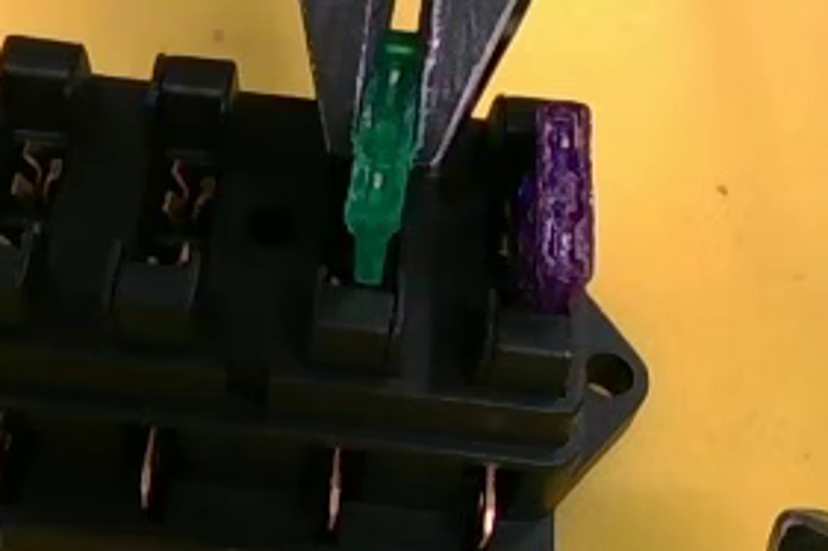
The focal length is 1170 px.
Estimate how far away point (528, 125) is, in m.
0.106
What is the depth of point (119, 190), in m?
0.112
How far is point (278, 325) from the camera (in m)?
0.107
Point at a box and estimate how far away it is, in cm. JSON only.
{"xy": [272, 334], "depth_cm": 10.6}
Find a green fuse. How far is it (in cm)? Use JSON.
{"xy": [375, 160], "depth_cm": 10.1}
